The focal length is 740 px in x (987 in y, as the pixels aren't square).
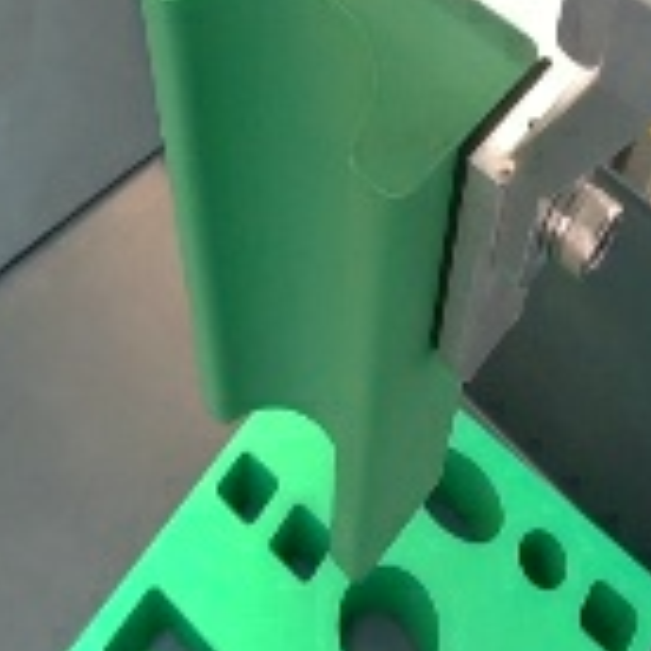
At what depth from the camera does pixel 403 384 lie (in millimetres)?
144

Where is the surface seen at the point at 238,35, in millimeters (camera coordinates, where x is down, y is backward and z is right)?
(-39, -134, -16)

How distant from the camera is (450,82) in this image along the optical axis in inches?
4.63

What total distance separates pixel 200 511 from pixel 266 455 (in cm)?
4.5

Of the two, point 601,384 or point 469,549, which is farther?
point 601,384

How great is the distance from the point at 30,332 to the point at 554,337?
0.344 meters

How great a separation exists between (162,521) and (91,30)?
29.2 cm

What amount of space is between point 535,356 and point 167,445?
0.765 ft

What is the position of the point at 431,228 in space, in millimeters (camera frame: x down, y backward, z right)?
(-11, -119, 17)

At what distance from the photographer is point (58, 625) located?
1.346 ft

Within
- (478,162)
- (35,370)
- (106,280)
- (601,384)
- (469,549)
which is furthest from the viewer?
(106,280)

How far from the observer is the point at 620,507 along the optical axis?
44.8 cm

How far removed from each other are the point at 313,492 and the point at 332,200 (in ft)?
0.900

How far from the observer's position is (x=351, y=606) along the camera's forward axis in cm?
40.6

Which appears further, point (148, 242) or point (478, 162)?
point (148, 242)

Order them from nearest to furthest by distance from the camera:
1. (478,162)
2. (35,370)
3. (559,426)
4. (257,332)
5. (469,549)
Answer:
1. (478,162)
2. (257,332)
3. (469,549)
4. (559,426)
5. (35,370)

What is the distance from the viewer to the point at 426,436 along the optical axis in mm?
167

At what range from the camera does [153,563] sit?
382 millimetres

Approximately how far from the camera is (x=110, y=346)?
0.501 meters

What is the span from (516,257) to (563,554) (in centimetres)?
31.1

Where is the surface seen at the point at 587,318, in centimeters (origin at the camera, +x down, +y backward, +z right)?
(-0.3, -41.3, 14.5)

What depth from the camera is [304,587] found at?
38.2 cm
